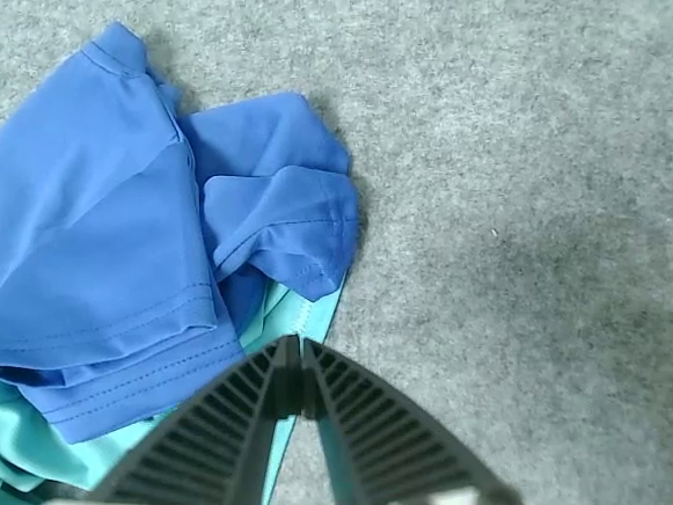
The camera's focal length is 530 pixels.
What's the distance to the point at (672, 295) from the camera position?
18.3 centimetres.
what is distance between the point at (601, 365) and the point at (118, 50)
21.6 centimetres.
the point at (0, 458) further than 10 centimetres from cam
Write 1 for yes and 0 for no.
1
